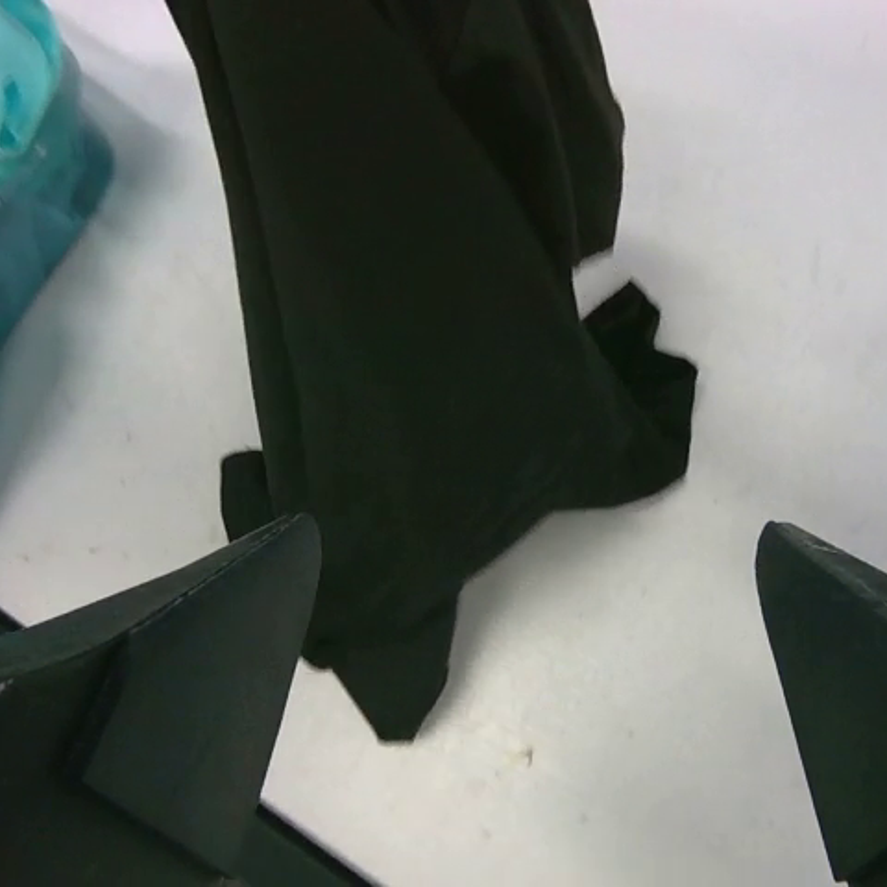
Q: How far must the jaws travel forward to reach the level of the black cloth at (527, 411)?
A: I'd say 0.13 m.
